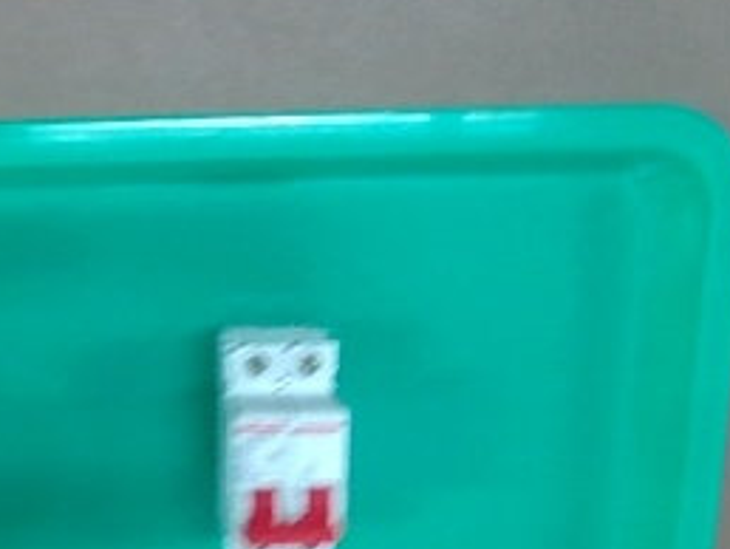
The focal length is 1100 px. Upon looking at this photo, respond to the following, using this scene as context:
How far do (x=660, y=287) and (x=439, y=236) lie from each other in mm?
83

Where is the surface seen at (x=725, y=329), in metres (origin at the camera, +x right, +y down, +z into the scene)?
(0.127, 0.021, 0.410)

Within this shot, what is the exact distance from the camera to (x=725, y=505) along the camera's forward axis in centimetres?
44.9

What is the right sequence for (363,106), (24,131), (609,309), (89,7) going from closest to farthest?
(24,131), (89,7), (363,106), (609,309)

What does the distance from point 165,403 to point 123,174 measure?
8.6cm

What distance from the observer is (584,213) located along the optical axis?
16.38 inches

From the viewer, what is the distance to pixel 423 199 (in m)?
0.403

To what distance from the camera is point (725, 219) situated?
40.0 cm

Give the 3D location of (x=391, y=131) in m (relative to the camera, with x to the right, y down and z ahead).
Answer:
(0.008, -0.046, 0.374)

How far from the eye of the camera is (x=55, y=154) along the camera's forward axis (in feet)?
1.152

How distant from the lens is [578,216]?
41.6cm

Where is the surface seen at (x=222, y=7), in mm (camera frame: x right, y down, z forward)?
(-49, -90, 380)

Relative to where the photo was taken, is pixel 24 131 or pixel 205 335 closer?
pixel 24 131

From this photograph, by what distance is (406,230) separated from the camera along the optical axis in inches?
15.90

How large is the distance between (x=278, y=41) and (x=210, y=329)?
103 millimetres

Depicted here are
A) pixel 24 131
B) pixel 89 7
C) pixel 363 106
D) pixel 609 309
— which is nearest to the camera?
pixel 24 131

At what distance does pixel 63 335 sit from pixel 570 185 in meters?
0.190

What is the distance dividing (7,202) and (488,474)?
20.7 centimetres

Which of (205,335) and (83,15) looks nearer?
(83,15)

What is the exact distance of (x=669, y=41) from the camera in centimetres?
41.3

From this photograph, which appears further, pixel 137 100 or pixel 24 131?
pixel 137 100

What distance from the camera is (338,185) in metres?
0.397
